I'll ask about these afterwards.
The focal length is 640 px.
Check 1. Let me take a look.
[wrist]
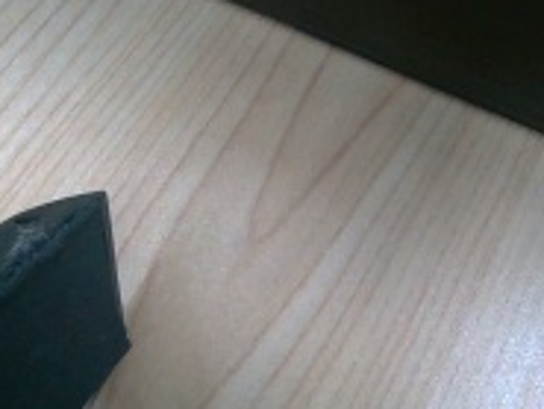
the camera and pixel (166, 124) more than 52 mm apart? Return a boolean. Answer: True
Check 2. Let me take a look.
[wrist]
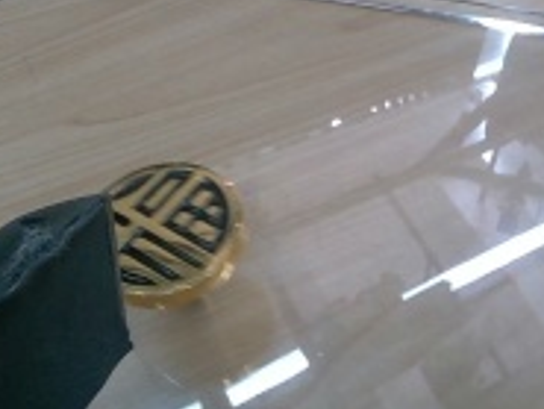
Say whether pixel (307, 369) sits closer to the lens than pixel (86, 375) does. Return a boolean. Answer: False
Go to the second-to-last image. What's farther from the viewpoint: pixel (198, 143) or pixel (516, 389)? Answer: Pixel (198, 143) is more distant.
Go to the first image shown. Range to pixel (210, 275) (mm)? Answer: Maybe 102 mm.
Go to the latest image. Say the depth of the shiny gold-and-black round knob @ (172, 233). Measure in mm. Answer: I'd say 133 mm.
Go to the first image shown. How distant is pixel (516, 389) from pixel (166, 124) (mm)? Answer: About 72 mm.
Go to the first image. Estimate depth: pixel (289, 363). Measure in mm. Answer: It's roughly 95 mm from the lens.
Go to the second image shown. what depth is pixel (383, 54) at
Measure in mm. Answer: Close to 204 mm.
